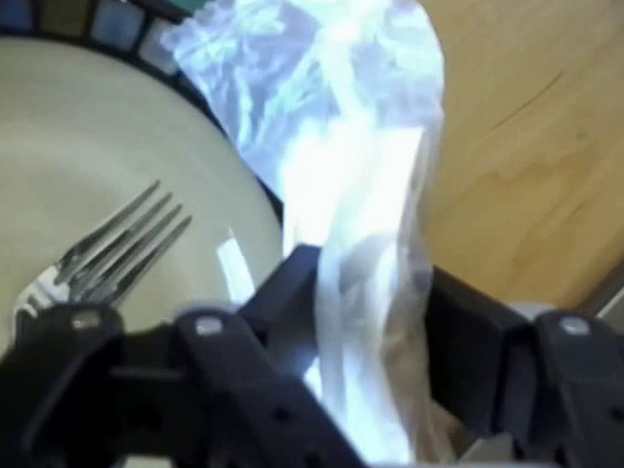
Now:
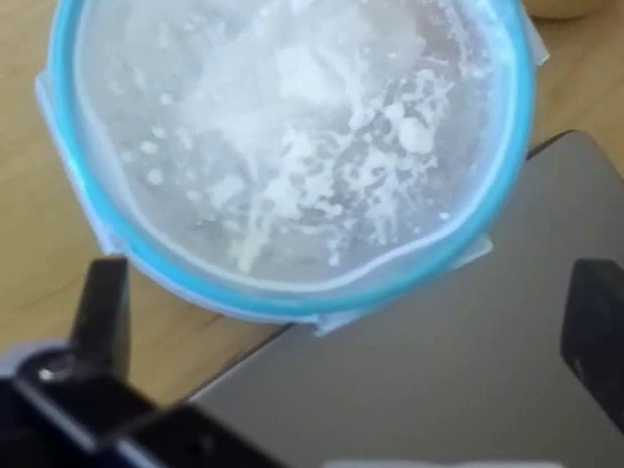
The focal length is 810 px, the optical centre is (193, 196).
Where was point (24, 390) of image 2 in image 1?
on the gripper
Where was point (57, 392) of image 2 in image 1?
on the gripper
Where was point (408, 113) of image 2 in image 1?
out of view
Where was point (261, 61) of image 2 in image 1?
out of view
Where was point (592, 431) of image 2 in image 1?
out of view
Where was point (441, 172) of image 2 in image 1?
out of view
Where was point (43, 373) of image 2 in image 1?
on the gripper
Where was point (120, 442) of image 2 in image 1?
on the gripper
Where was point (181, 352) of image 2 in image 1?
out of view
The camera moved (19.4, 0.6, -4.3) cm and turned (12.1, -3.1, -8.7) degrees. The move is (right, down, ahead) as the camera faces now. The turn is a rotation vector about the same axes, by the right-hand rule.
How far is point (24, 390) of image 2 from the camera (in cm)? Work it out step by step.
Same point in image 1: it moves with the camera, so can't triangulate
Estimated depth ≈ 11.0 cm
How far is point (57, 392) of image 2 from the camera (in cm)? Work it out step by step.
Same point in image 1: it moves with the camera, so can't triangulate
Estimated depth ≈ 10.9 cm
